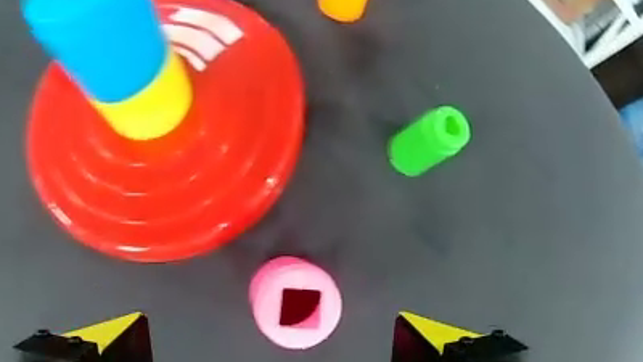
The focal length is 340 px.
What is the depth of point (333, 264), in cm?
18.7
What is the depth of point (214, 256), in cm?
18.2
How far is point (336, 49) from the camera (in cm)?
20.8
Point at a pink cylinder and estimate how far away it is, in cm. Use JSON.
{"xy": [296, 300], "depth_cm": 13.3}
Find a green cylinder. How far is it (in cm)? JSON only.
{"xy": [433, 139], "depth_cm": 15.4}
